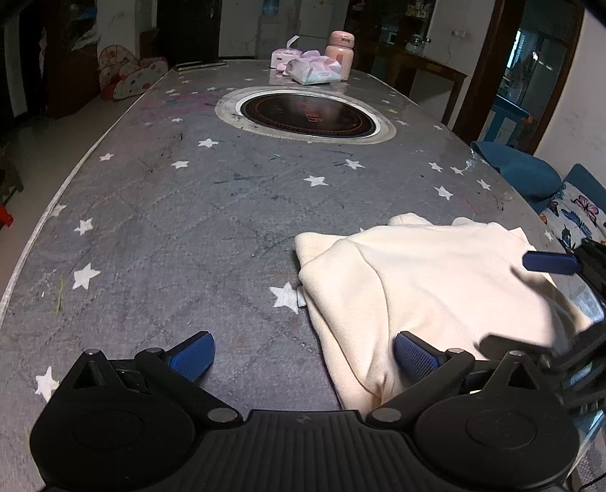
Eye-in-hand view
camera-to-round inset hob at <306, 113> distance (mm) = 436
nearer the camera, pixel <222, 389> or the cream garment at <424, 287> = pixel <222, 389>
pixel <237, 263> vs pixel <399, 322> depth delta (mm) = 43
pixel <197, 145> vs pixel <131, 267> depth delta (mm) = 128
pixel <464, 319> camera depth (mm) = 166
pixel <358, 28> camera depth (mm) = 3164
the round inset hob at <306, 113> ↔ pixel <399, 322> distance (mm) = 412
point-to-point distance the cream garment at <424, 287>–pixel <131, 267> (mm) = 207
